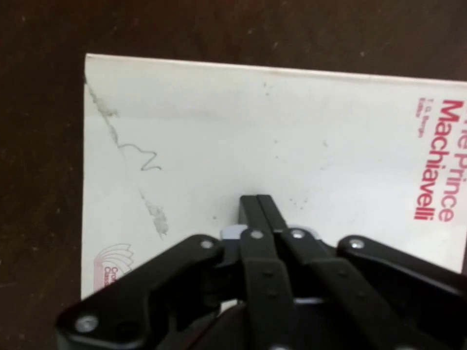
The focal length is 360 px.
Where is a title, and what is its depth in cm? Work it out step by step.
Position in the image: (434, 202)
Opposite edges: (433, 219), (465, 106)
Size in pixels = √((465 − 433)² + (219 − 106)²) = 117 px
True size ≈ 5.7 cm
Depth = focal length × true size ÷ size in pixels = 360 × 5.7 ÷ 117 = 17.5 cm
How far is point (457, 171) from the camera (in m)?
0.177
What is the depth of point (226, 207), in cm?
17.8
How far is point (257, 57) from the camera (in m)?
0.164
